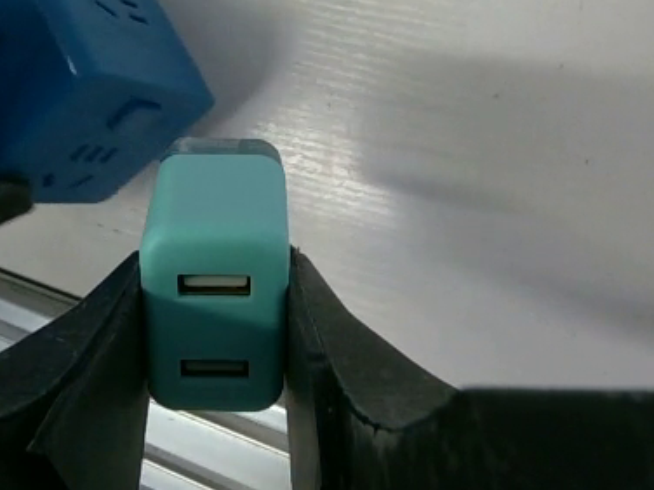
(1) If the picture were mirrored top-to-bottom, would the blue cube at (58, 75) then sit nearer the top edge than the teal USB charger plug?
Solution: no
(2) If this picture were rotated 90 degrees counterclockwise, which of the teal USB charger plug or the blue cube at (58, 75) would be further left?
Solution: the blue cube
(3) Which side of the frame, left or right, would you cut away to lose the blue cube at (58, 75) while keeping the teal USB charger plug?
Solution: left
(4) In a photo editor, should I drag the blue cube at (58, 75) right or left to bring it horizontally closer to the teal USB charger plug?
Solution: right
(5) Would an on-camera flash light the blue cube at (58, 75) more strongly than the teal USB charger plug?
Solution: no
